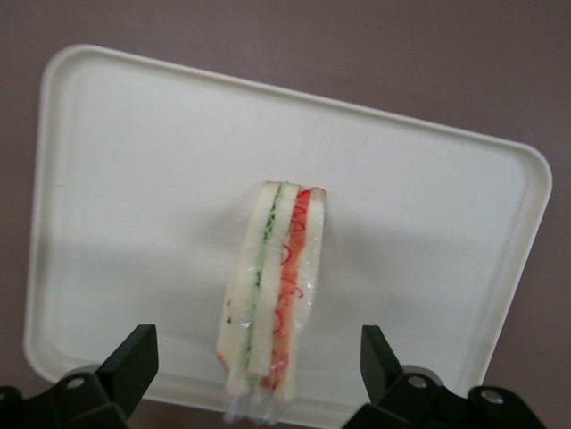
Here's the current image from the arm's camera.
How far away does the spot at pixel column 476, row 255 sit from the point where this was shot?
28.0 cm
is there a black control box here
no
I need the actual distance from the spot at pixel column 300, row 17 to the sandwich seen at column 272, row 286, not the on-screen one. Not visible? Then just say "unknown".
18.7 cm
What's the depth of the tray seen at column 134, row 179 in this frame? Not visible? Then just say "unknown".
26.3 cm
